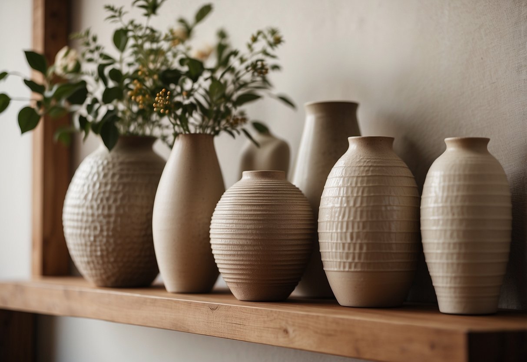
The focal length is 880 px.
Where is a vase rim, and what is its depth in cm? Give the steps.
Position in the image: (330, 103)
Opposite edges: (303, 103), (358, 103)
Apparent size = 358 - 303 = 55 px
True size ≈ 9.0 cm
Distance from the camera = focal length · true size / apparent size = 880 · 9.0 / 55 = 144.0 cm
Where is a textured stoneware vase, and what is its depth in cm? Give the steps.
Position in the image: (317, 170)
Opposite edges: (309, 296), (328, 102)
Apparent size = √((328 - 309)² + (296 - 102)²) = 195 px
True size ≈ 32.0 cm
Distance from the camera = focal length · true size / apparent size = 880 · 32.0 / 195 = 144.4 cm
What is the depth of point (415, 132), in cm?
141.9
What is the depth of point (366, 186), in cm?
126.6
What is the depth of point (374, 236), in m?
1.251
